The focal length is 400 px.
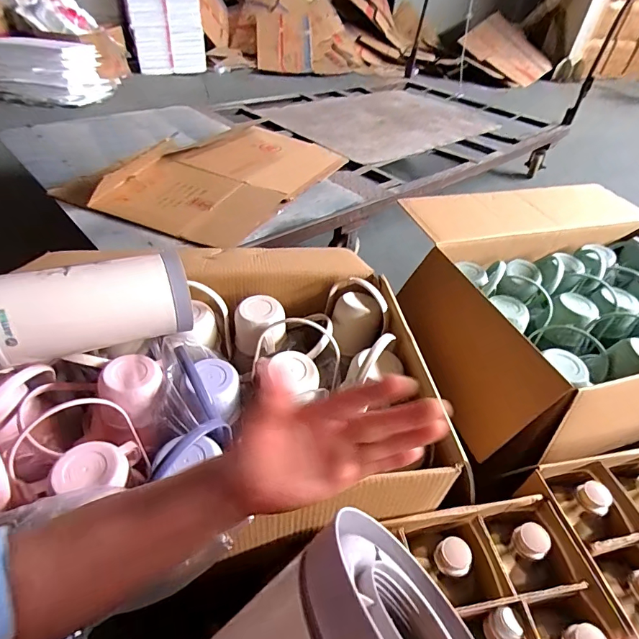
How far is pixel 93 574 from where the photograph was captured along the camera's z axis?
11.13 inches

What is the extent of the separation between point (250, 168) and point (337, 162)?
1.230ft

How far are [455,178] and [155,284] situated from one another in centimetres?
149.0

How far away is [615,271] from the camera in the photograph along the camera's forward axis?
1.011 metres

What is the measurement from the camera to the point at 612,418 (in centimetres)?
72.1

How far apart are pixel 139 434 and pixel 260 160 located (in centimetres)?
125.9

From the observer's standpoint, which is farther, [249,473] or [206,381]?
[206,381]

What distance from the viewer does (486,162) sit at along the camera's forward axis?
6.041ft

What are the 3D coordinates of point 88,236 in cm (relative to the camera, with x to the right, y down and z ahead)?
(-64.6, -23.3, 113.2)

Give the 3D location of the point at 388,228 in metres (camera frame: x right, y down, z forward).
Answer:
(0.321, -0.425, 1.887)

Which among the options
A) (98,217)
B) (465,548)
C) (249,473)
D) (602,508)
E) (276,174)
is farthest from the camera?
(276,174)

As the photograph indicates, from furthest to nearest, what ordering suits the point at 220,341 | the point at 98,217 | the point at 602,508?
the point at 98,217
the point at 220,341
the point at 602,508

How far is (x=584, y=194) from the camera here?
1148 mm

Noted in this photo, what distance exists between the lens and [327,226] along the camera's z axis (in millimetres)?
1329

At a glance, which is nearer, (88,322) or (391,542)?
(391,542)

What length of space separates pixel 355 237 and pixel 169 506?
1.316 metres

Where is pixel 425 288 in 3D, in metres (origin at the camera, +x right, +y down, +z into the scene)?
(0.248, -0.072, 0.946)

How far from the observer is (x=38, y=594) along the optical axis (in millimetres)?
275

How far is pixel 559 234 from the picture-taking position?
3.397 ft

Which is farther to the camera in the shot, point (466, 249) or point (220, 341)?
point (466, 249)

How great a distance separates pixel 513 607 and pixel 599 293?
715mm

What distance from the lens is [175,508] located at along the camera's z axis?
0.296m

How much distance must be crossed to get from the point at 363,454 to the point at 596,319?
76.4 centimetres
